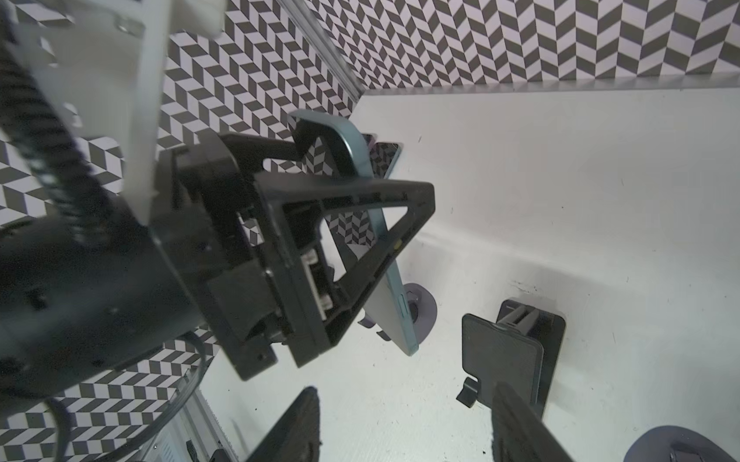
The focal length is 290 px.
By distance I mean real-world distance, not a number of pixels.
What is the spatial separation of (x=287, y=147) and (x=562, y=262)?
1.061ft

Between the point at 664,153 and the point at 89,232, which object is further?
the point at 664,153

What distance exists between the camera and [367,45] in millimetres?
611

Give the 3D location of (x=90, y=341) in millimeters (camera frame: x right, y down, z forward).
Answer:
(-85, 32, 97)

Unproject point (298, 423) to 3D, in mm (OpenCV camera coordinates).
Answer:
(-18, 47, 76)

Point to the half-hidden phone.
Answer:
[389,307]

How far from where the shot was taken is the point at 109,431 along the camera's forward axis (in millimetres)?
592

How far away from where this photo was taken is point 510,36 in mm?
420

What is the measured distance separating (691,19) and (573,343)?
35.2cm

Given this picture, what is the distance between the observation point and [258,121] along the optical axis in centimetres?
63.4

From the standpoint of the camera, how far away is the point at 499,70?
1.559ft

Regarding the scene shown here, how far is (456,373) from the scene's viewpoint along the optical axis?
345 millimetres

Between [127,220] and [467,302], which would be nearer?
[127,220]

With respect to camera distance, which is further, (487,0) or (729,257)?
(487,0)

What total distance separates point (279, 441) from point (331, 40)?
741mm

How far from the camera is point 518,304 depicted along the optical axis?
32.7 cm

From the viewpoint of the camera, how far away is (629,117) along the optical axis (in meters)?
0.35

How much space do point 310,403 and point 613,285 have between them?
34.5 cm
